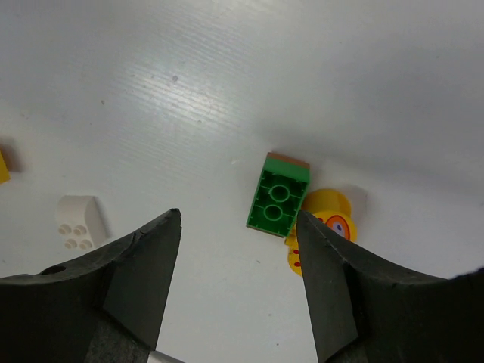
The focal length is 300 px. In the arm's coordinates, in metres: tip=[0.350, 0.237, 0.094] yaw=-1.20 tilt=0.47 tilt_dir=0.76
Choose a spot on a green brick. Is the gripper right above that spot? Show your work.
Green brick: pixel (278, 198)
Going straight down, the gripper lands at: (261, 161)
Error right in the picture ≈ 0.015 m
Error up in the picture ≈ -0.016 m
Picture right, in the arm's axes = (cos(yaw), sin(yaw)) = (cos(-1.20), sin(-1.20)) = (0.362, -0.932)
Picture up, in the arm's axes = (-sin(yaw), cos(yaw)) = (0.932, 0.362)
Move = error right * picture right + error up * picture up = 0.015 * (0.362, -0.932) + (-0.016) * (0.932, 0.362) = (-0.009, -0.020) m
Goal = tip + move = (0.350, 0.237) + (-0.009, -0.020) = (0.341, 0.217) m
Distance to move = sqrt((-0.009)^2 + (-0.020)^2) = 0.022 m
Lined up (within 0.02 m)? 0.022 >= 0.02, so no
